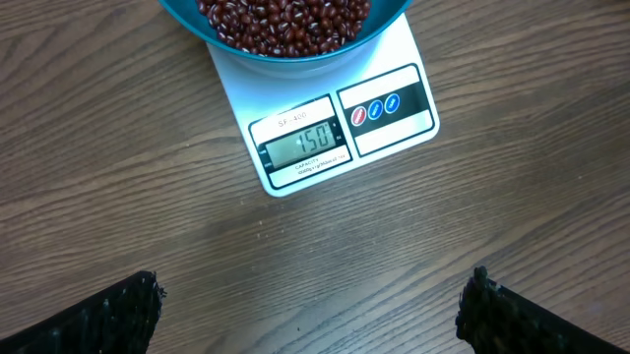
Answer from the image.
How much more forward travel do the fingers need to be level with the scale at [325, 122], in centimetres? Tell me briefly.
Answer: About 17 centimetres.
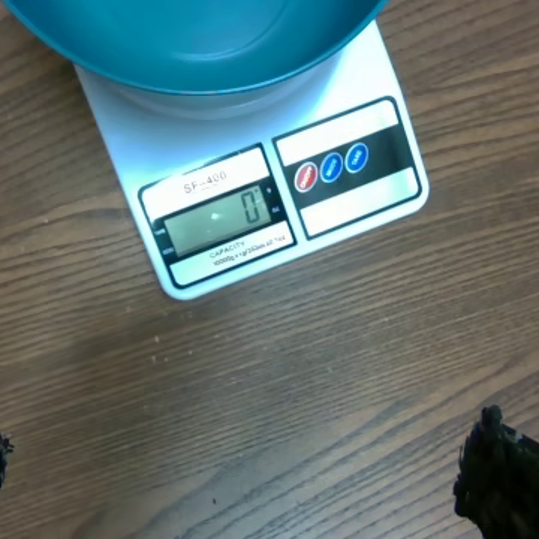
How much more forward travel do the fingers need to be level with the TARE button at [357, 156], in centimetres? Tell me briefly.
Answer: About 18 centimetres.
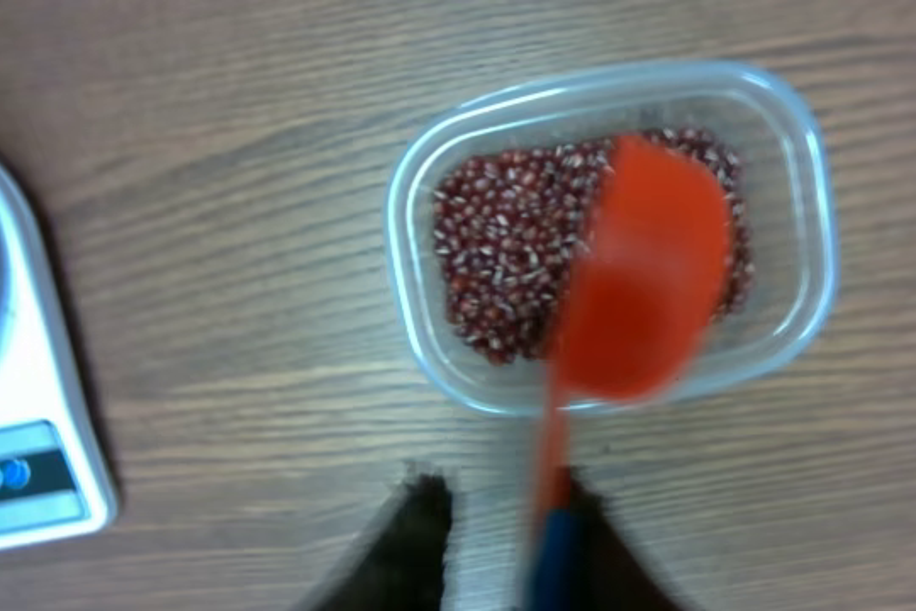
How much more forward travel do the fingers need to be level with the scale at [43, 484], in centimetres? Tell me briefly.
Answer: About 13 centimetres.
